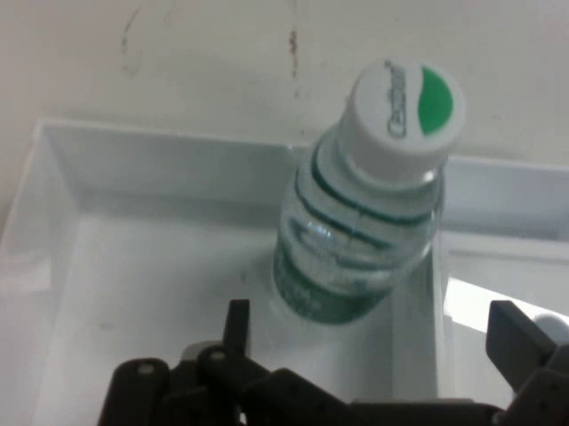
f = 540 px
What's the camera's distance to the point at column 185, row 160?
11 inches
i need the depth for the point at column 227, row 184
12 inches
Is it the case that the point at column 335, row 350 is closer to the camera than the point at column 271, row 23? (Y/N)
Y
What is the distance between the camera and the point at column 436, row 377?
10 inches
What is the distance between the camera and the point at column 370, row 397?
11 inches
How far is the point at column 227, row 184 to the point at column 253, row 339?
3 inches
